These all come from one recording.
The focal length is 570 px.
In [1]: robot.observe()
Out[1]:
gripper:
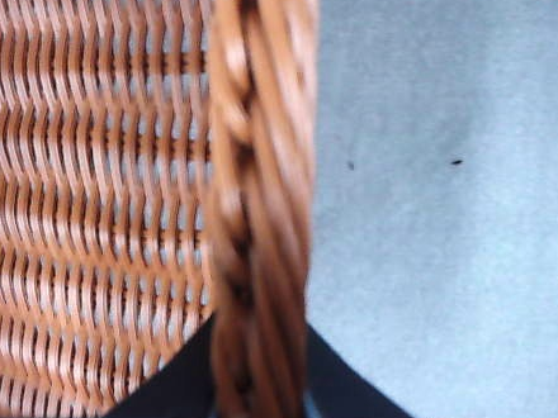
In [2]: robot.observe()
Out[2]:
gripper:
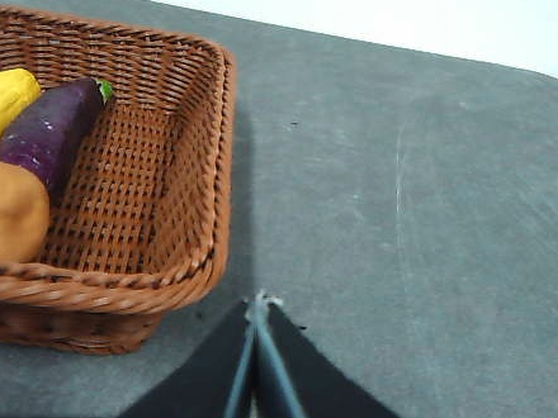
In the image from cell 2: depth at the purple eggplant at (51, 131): 29.7 cm
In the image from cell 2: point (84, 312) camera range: 22.0 cm
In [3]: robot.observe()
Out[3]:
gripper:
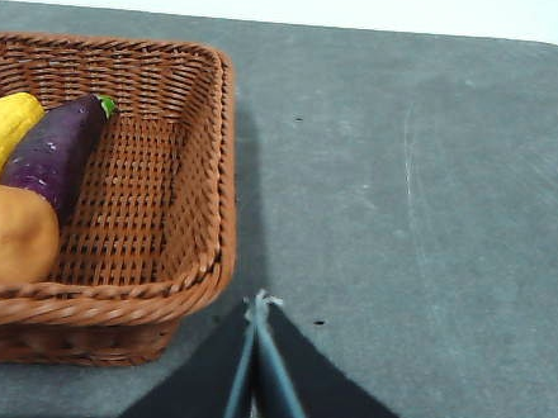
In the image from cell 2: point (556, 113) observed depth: 63.5 cm
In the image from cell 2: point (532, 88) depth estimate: 69.5 cm
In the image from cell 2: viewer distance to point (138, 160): 37.6 cm
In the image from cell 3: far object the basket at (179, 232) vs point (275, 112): point (275, 112)
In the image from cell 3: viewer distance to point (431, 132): 48.9 cm
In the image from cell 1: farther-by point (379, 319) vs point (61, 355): 12.2 cm
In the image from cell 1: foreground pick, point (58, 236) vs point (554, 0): point (58, 236)
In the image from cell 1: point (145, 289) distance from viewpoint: 17.7 cm
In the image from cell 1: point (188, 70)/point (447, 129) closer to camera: point (188, 70)
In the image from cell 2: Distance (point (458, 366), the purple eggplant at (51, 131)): 24.2 cm
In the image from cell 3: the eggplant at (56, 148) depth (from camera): 30.4 cm
